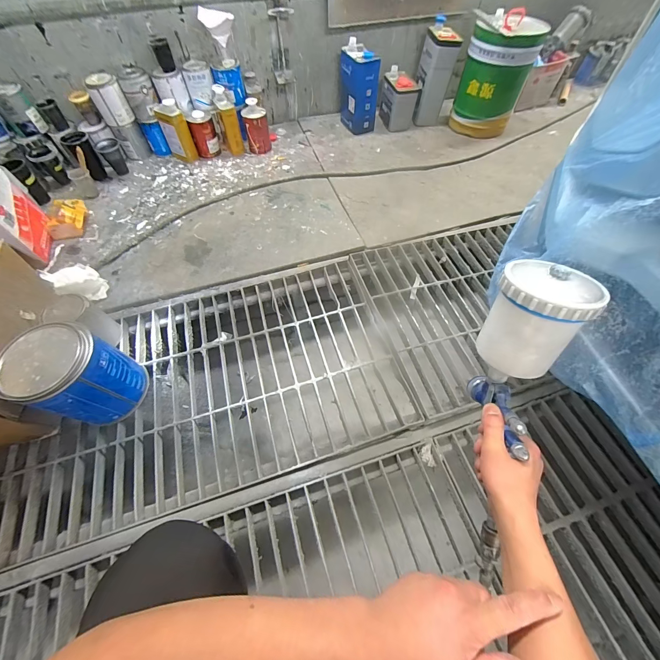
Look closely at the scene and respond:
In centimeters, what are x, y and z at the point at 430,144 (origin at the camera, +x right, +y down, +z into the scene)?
(45.5, -83.6, 135.4)

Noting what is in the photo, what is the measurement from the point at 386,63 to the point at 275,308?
1.391 m

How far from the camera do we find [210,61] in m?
1.218

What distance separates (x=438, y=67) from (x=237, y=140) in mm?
909

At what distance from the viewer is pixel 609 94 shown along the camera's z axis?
1.725ft

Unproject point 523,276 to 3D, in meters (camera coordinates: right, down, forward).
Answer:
(0.208, -0.057, 0.322)

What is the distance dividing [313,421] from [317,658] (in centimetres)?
69.7

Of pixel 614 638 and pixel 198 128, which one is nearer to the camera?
pixel 614 638

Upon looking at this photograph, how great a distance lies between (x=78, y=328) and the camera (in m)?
0.573

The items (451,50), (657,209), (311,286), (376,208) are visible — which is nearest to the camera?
(657,209)

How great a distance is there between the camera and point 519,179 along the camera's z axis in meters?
1.239

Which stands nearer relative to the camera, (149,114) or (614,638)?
(614,638)

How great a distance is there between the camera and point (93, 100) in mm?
1137

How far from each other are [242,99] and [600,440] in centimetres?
168.0

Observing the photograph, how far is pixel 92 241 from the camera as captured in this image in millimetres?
1034

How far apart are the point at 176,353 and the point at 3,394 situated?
323 millimetres

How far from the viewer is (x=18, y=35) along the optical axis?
3.381 ft

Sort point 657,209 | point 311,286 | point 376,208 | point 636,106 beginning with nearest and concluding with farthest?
point 657,209 < point 636,106 < point 311,286 < point 376,208

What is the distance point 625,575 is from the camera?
0.570 meters

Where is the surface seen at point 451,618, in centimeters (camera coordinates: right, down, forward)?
(10.9, 25.9, 26.9)

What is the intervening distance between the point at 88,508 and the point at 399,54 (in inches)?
79.34

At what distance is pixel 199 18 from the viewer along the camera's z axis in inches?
41.39

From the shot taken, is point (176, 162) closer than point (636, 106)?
No
